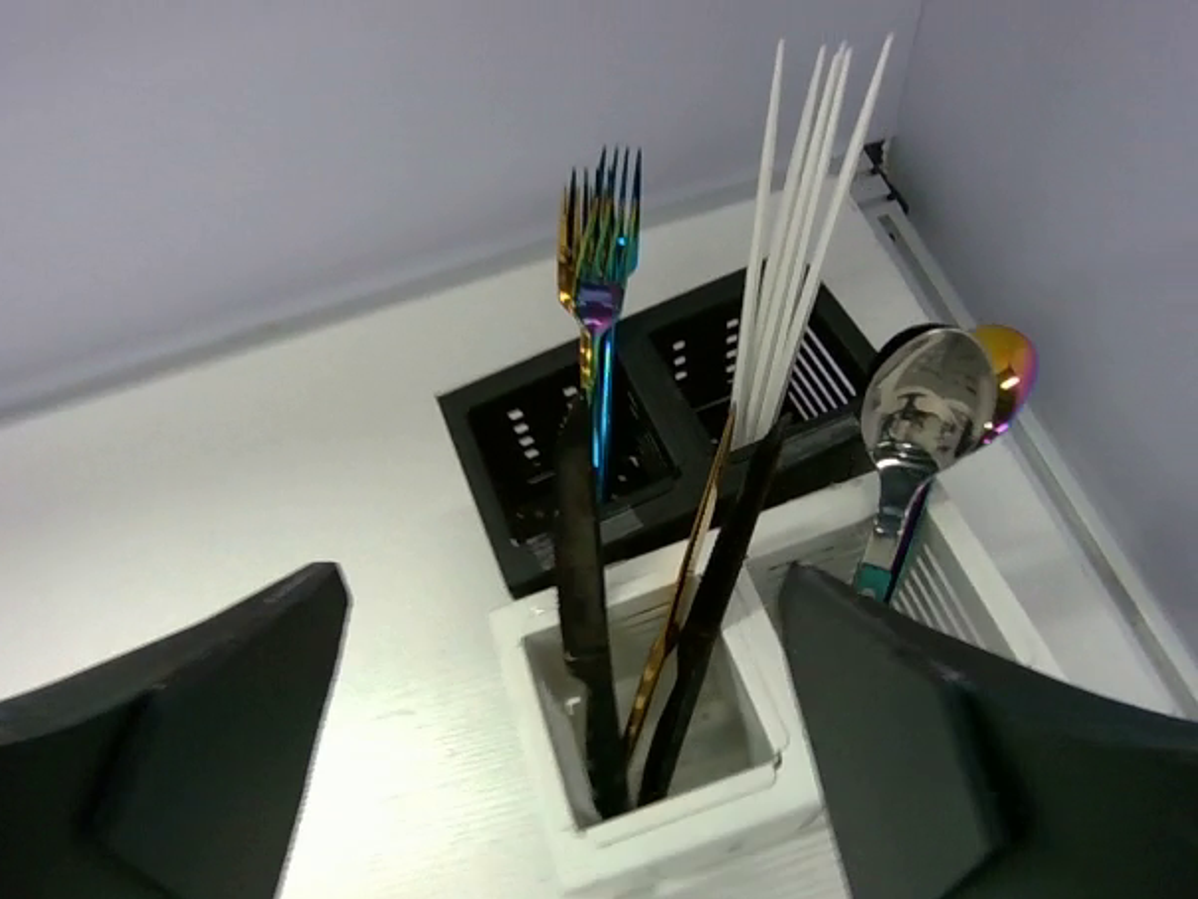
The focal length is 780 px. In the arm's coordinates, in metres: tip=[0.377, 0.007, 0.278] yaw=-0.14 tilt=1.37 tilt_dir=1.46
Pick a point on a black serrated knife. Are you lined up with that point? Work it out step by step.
Black serrated knife: pixel (579, 563)
Where the gripper would land if lowered vertically: (638, 754)
Offset right in the image ≈ -0.014 m
Offset up in the image ≈ 0.057 m
Image right, in the arm's axes = (cos(yaw), sin(yaw)) = (cos(-0.14), sin(-0.14)) = (0.990, -0.140)
Image up, in the arm's axes = (-sin(yaw), cos(yaw)) = (0.140, 0.990)
Move = offset right * image right + offset up * image up = -0.014 * (0.990, -0.140) + 0.057 * (0.140, 0.990) = (-0.006, 0.058) m
New position = tip + move = (0.377, 0.007) + (-0.006, 0.058) = (0.371, 0.065) m
Length of the move = sqrt((-0.006)^2 + 0.058^2) = 0.058 m
Lined up (within 0.02 m)? 0.058 >= 0.02, so no
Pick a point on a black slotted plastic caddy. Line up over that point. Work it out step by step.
Black slotted plastic caddy: pixel (676, 347)
Where the gripper would land if lowered vertically: (638, 754)
Offset right in the image ≈ 0.029 m
Offset up in the image ≈ 0.186 m
Image right, in the arm's axes = (cos(yaw), sin(yaw)) = (cos(-0.14), sin(-0.14)) = (0.990, -0.140)
Image up, in the arm's axes = (-sin(yaw), cos(yaw)) = (0.140, 0.990)
Move = offset right * image right + offset up * image up = 0.029 * (0.990, -0.140) + 0.186 * (0.140, 0.990) = (0.055, 0.180) m
New position = tip + move = (0.377, 0.007) + (0.055, 0.180) = (0.432, 0.187) m
Length of the move = sqrt(0.055^2 + 0.180^2) = 0.188 m
Lined up to begin with (within 0.02 m)? 0.188 >= 0.02, so no
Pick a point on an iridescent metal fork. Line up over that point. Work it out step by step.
Iridescent metal fork: pixel (597, 256)
Where the gripper would land if lowered vertically: (638, 754)
Offset right in the image ≈ -0.002 m
Offset up in the image ≈ 0.192 m
Image right, in the arm's axes = (cos(yaw), sin(yaw)) = (cos(-0.14), sin(-0.14)) = (0.990, -0.140)
Image up, in the arm's axes = (-sin(yaw), cos(yaw)) = (0.140, 0.990)
Move = offset right * image right + offset up * image up = -0.002 * (0.990, -0.140) + 0.192 * (0.140, 0.990) = (0.025, 0.190) m
New position = tip + move = (0.377, 0.007) + (0.025, 0.190) = (0.402, 0.197) m
Length of the move = sqrt(0.025^2 + 0.190^2) = 0.192 m
Lined up to begin with (within 0.02 m)? 0.192 >= 0.02, so no
